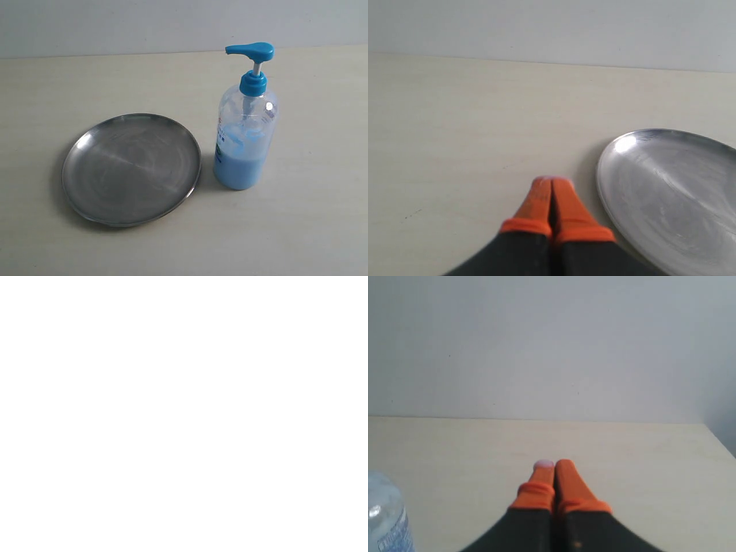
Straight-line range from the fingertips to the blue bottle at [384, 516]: 232 mm.
